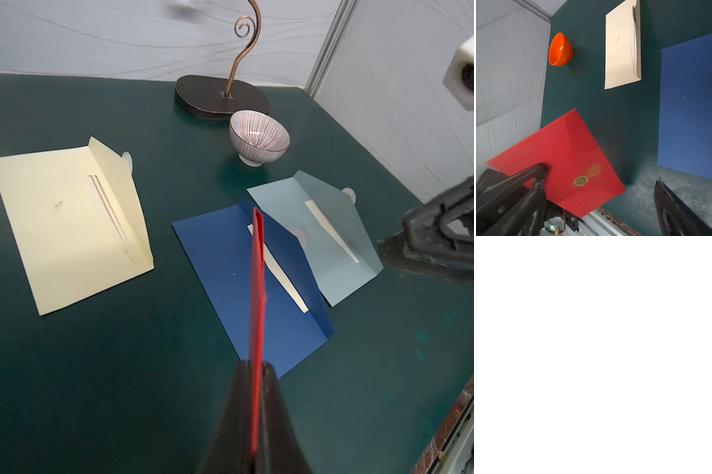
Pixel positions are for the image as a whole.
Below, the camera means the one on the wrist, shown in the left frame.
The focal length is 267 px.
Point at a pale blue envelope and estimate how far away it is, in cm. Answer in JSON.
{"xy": [320, 237], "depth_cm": 42.9}
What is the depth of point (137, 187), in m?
0.377
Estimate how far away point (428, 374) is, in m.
0.342
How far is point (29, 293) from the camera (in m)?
0.257
